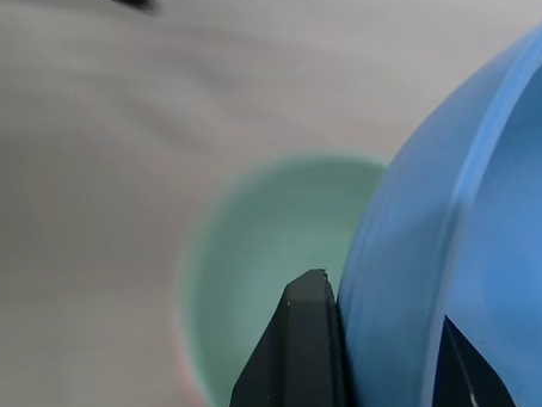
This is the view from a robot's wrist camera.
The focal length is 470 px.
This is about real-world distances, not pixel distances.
How far are point x=541, y=358 and point x=491, y=66 from each other? Roughly is fine. Answer: That's roughly 0.11 metres.
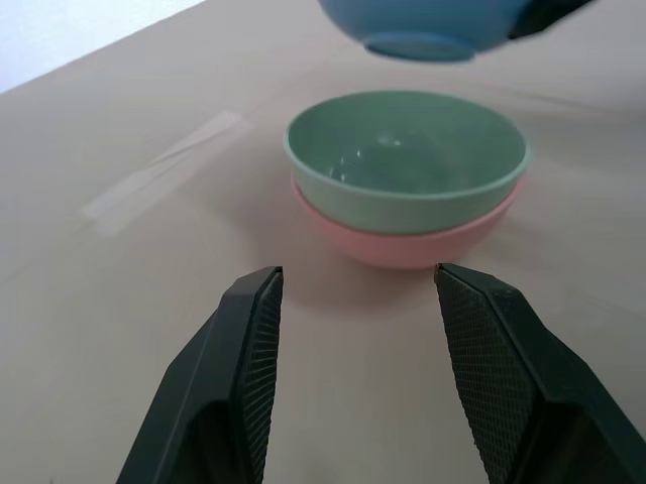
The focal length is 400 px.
How far are point x=369, y=101 and point x=498, y=211 from each other? Roughly is fine. Answer: That's roughly 0.12 metres.
